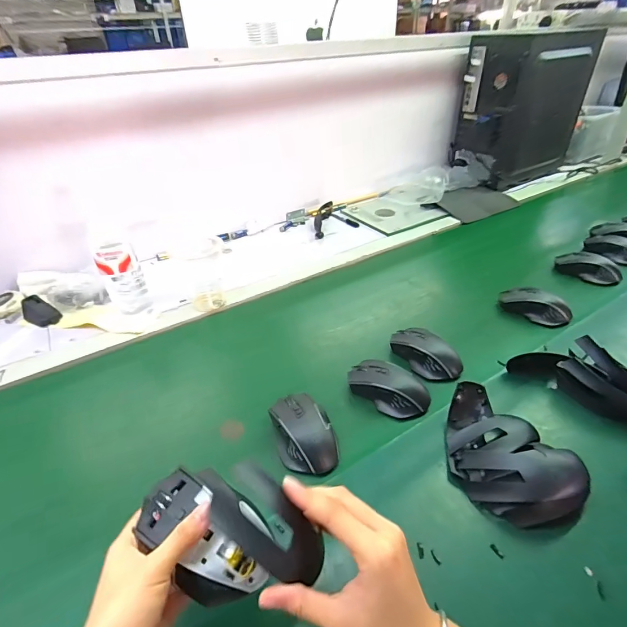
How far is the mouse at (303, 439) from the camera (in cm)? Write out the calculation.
Opposite edges: (294, 394), (316, 477)
Physical span ≈ 11.0 cm
Span in pixels = √((316 - 294)² + (477 - 394)²) = 86 px
Focal length ≈ 380 px
Distance from the camera = focal length × physical span / span in pixels = 380 × 11.0 / 86 = 48.6 cm
